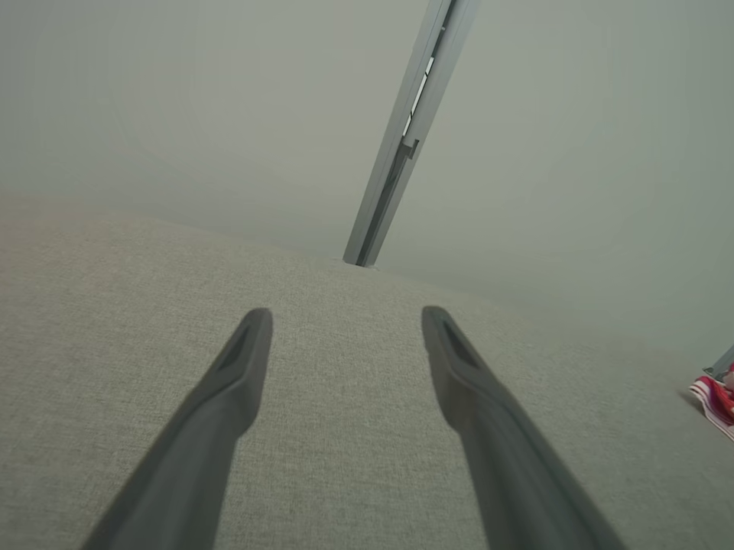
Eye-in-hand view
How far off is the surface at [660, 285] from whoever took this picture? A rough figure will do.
Estimated at 86 cm.
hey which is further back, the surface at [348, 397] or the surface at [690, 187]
The surface at [690, 187] is more distant.
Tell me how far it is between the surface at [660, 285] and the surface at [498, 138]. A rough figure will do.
Best guess: 54 cm.
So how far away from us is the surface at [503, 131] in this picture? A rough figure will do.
Depth: 69 cm.
